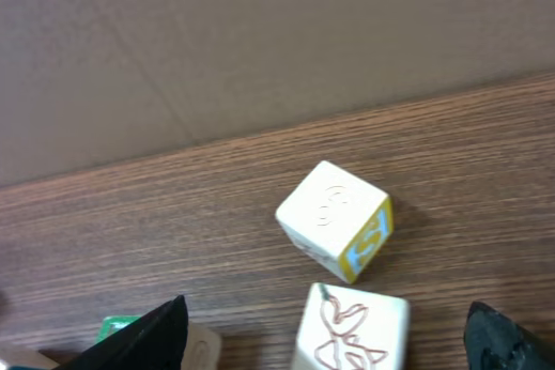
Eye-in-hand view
| TCP correction for the red fish drawing @ (x=347, y=357) | Right: 0.2 in, down: 0.5 in. |
| distance camera to the red fish drawing @ (x=347, y=357) | 3.9 in. |
